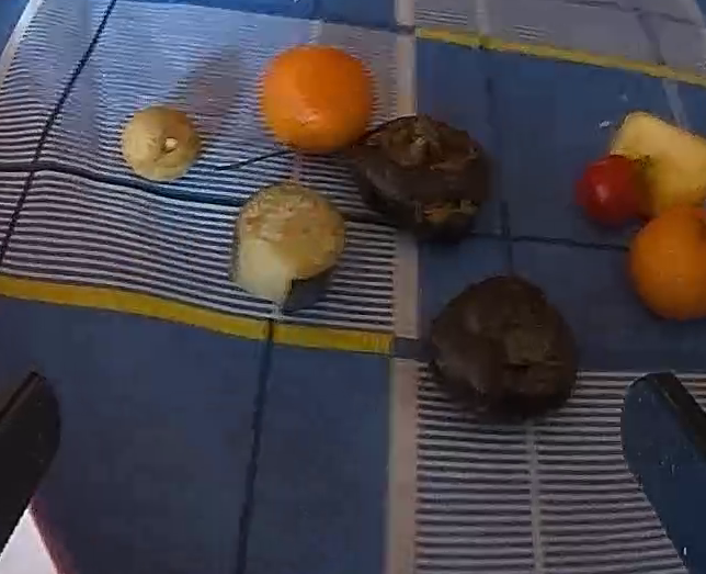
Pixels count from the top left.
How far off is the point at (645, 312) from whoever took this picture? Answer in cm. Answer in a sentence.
The photo places the point at (645, 312) at a depth of 22.5 cm.
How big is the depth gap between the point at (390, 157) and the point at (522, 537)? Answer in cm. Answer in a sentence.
With the point at (522, 537) set to zero depth, the point at (390, 157) sits at 4.0 cm.
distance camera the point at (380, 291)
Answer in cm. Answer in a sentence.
From the lens, the point at (380, 291) is about 21.8 cm away.
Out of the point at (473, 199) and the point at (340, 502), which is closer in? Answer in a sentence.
Between the point at (473, 199) and the point at (340, 502), the one more in the foreground is the point at (340, 502).
